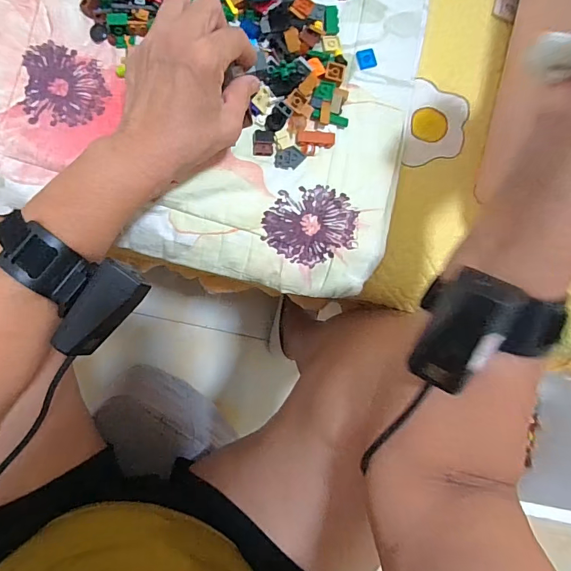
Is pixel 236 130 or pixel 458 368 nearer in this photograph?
pixel 458 368

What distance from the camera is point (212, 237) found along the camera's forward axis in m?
0.347

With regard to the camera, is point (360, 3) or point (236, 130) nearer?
point (236, 130)

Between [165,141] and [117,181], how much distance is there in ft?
0.138

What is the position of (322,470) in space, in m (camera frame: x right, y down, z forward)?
(0.027, 0.162, 0.378)

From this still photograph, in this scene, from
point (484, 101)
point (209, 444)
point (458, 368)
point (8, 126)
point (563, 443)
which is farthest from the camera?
point (563, 443)

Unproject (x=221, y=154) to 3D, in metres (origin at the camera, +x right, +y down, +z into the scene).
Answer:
(-0.058, -0.111, 0.338)

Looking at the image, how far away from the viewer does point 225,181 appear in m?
0.338

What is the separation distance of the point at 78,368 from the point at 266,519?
0.453 meters

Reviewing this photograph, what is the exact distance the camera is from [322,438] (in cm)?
38.4

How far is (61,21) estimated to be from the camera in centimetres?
30.2

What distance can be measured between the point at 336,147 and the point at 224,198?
0.109m

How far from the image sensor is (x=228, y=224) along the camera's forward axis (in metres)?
0.345

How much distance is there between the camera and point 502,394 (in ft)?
0.889

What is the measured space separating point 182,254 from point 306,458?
0.219 m

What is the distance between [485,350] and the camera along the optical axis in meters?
0.238

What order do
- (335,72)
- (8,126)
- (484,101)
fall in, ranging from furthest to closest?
1. (484,101)
2. (335,72)
3. (8,126)

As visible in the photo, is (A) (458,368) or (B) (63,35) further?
(B) (63,35)

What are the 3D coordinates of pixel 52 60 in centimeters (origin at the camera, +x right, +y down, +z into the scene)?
(-19.3, -18.5, 30.1)

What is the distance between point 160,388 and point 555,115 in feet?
1.906

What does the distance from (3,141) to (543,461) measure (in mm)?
1047

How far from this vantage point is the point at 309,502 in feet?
1.255

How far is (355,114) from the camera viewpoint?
0.370 m
